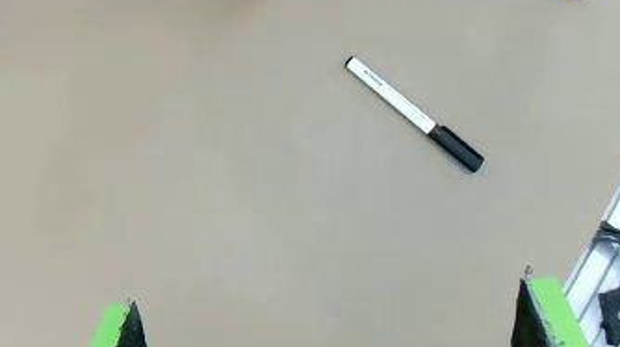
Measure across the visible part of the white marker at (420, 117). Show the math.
Actual span ≈ 13.7 cm
Opposite edges: (349, 58), (480, 167)
Span in pixels = √((480 − 349)² + (167 − 58)²) = 170 px
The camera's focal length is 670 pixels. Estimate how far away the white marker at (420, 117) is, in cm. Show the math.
Distance from the camera = focal length × actual span / span in pixels = 670 × 13.7 / 170 = 54.0 cm
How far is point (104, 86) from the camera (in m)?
0.528
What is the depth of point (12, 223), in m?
0.497
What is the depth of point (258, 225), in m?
0.507
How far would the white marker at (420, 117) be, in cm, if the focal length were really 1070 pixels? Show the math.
Distance from the camera = focal length × actual span / span in pixels = 1070 × 13.7 / 170 = 86.2 cm
